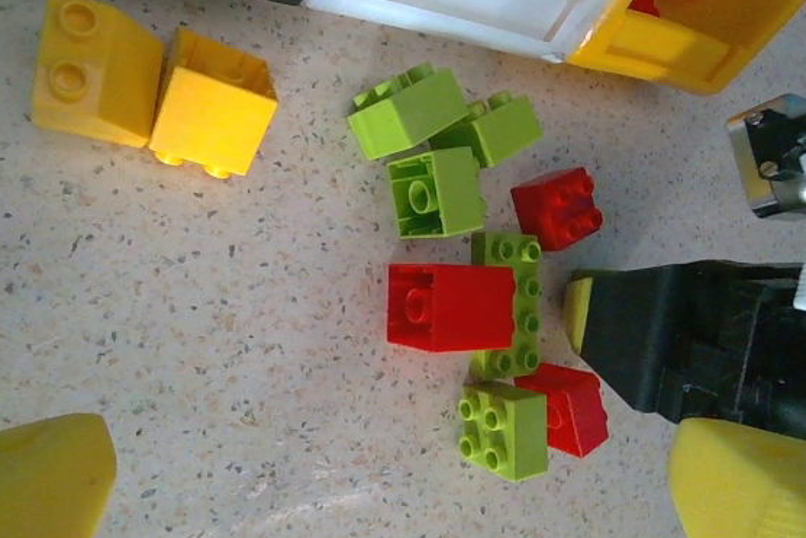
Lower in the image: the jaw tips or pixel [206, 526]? pixel [206, 526]
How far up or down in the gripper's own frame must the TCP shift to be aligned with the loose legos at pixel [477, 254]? 0.046 m down
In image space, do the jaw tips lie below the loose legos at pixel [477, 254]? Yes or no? yes
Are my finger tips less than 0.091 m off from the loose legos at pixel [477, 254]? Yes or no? no
